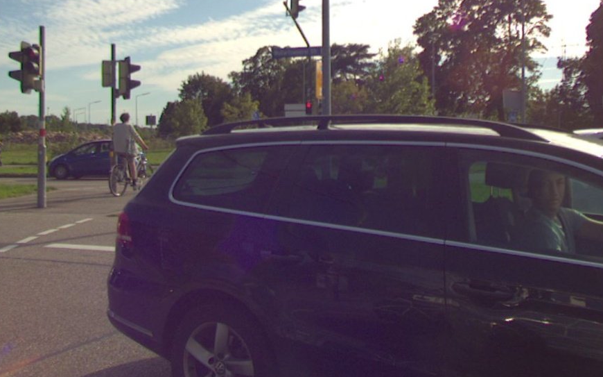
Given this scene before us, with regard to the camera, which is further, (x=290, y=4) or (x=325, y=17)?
(x=290, y=4)

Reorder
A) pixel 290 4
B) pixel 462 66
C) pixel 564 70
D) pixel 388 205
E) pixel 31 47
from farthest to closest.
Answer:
1. pixel 462 66
2. pixel 564 70
3. pixel 290 4
4. pixel 31 47
5. pixel 388 205

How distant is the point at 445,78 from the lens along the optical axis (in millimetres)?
75237

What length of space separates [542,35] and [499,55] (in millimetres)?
7434

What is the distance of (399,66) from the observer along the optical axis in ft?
128

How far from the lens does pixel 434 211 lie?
423 centimetres

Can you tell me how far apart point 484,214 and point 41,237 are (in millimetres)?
7702

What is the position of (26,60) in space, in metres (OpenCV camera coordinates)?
(-5.35, -2.42, 13.26)

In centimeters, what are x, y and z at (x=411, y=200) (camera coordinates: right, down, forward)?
(65, 7, 413)

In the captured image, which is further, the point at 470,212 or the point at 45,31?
the point at 45,31

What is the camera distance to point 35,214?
13057mm

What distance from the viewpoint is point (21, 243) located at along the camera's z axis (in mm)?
9406

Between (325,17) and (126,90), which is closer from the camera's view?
(325,17)

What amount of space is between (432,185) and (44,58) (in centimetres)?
1211

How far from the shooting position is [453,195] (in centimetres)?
290

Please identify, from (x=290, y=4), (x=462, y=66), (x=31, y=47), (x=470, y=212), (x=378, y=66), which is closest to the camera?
(x=470, y=212)

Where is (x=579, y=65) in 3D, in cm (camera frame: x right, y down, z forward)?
(2632, -1129, 6495)

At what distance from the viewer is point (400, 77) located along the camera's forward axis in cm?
3909

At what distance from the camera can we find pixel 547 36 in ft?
253

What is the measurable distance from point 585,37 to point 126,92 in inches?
2383

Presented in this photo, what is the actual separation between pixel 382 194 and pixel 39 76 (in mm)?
10516

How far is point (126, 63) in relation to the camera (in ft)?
53.8

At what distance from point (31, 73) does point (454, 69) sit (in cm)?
6457
